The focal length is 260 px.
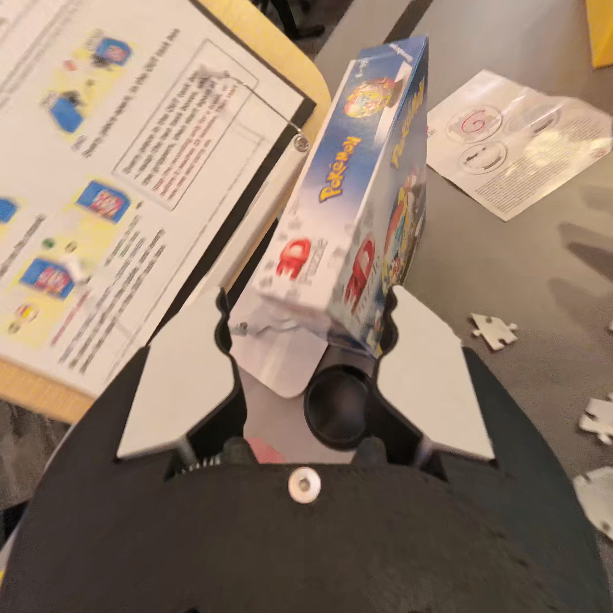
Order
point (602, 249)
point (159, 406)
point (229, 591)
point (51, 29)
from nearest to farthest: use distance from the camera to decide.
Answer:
point (229, 591) < point (159, 406) < point (51, 29) < point (602, 249)

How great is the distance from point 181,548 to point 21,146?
0.834 ft

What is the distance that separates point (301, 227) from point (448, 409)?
119 millimetres

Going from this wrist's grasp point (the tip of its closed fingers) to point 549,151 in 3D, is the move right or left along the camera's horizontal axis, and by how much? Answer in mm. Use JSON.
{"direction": "right", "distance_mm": 277}

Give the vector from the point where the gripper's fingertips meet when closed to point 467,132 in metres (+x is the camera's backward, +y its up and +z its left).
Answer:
(-0.201, 0.222, -0.215)

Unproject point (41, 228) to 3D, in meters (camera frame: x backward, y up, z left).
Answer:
(-0.174, 0.053, 0.180)

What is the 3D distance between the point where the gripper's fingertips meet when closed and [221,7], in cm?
23.5

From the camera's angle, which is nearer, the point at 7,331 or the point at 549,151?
the point at 7,331

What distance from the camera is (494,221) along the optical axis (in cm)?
29.4

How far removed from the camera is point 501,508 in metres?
0.049

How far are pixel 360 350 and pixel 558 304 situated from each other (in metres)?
0.201

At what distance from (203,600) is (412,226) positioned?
28.7 cm

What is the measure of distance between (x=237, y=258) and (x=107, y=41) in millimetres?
171

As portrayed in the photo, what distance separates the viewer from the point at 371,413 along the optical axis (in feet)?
0.244

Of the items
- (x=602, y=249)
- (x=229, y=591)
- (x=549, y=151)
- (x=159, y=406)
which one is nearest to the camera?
(x=229, y=591)

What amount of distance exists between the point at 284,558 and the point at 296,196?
16.3cm

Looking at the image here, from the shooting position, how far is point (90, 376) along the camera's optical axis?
185mm

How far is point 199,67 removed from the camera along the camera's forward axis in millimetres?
195

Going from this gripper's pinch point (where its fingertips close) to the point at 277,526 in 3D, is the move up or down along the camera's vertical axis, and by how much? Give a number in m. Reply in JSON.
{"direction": "down", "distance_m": 0.048}

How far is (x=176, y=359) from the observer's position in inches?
3.21

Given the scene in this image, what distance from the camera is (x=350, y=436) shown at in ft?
0.882

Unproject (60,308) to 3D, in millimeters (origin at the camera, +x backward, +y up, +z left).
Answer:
(-179, -1, 171)

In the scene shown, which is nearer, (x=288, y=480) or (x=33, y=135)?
(x=288, y=480)

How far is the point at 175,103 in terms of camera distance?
19.2 centimetres

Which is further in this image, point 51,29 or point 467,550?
point 51,29

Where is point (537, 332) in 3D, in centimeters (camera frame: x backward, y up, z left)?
(-24.5, -2.4, -22.0)

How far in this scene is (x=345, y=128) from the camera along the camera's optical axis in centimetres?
16.5
